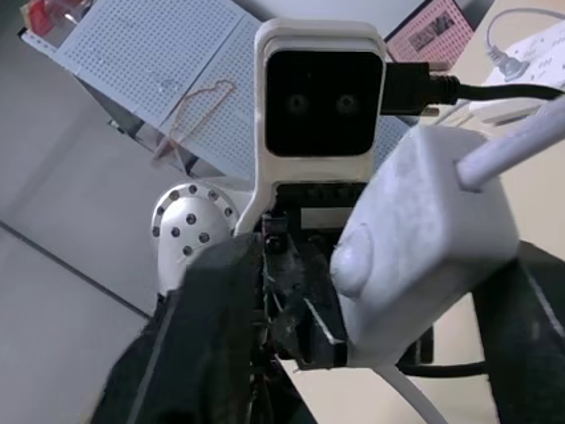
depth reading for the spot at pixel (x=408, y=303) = 84 millimetres
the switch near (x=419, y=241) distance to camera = 75 millimetres
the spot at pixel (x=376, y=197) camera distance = 88 millimetres
